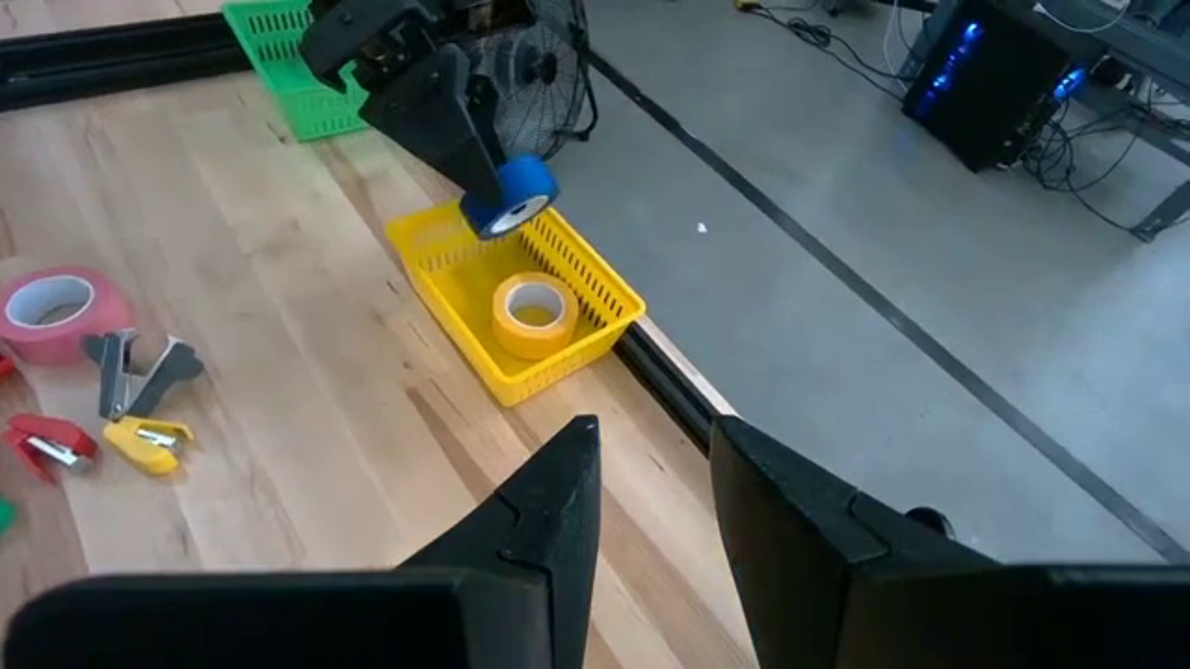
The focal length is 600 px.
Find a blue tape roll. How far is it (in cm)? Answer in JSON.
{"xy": [527, 179], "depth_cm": 33.2}
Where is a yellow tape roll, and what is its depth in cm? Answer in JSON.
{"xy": [534, 303], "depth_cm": 44.0}
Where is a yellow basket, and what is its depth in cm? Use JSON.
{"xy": [456, 266], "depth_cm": 45.1}
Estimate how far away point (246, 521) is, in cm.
32.7
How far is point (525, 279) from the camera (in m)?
0.435
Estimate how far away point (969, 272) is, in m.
2.020
